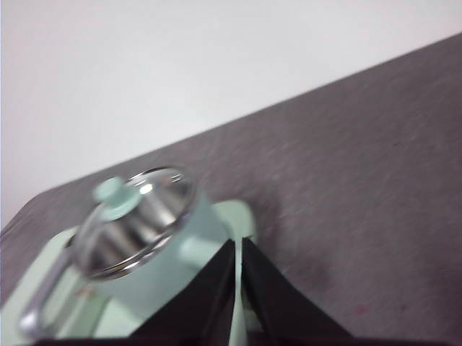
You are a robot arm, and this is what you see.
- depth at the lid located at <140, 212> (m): 0.336
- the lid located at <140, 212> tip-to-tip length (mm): 148
